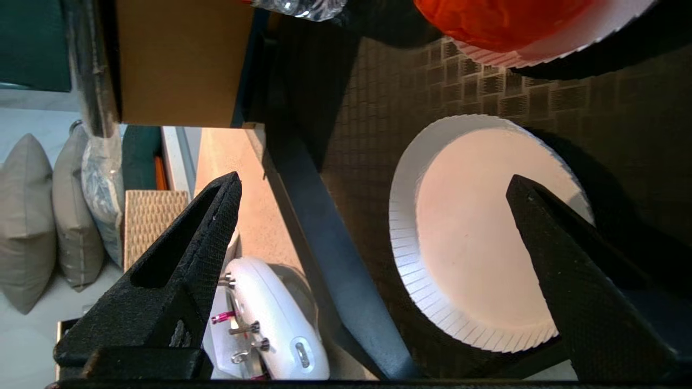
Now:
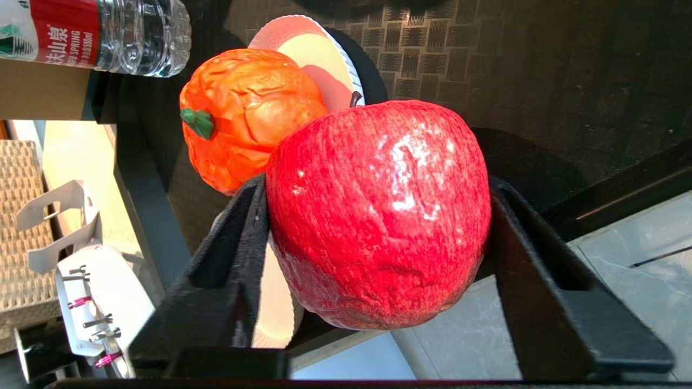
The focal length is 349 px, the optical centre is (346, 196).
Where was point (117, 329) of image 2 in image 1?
[264, 341]
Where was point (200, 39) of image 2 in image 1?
out of view
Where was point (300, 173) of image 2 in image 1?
out of view
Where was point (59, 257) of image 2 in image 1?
hidden
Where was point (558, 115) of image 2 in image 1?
out of view
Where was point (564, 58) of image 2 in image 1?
out of view
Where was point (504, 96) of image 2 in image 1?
out of view
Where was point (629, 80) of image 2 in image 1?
out of view
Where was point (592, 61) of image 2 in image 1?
out of view
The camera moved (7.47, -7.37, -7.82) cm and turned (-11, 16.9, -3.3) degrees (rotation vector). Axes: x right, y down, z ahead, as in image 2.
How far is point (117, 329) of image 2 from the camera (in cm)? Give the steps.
Match in image 1: (264, 341)
Lens distortion: small
Without the rotation = (264, 341) rotated by (11, -16.9, 3.3) degrees = (145, 271)
Parallax in y = 271 - 329 = -58 px
Pixels from centre = 271 - 196 = 75 px
Depth = (focal length × move down - pixels from centre × move ahead) / parallax = (349 × (-7.37) - 75 × (-7.82)) / (-58) = (-2572.13 - (-586.5)) / (-58) = -1985.63 / (-58) = 34.2 cm
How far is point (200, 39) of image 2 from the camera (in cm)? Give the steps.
Match in image 1: out of view, so can't triangulate
Estimated depth ≈ 25.9 cm
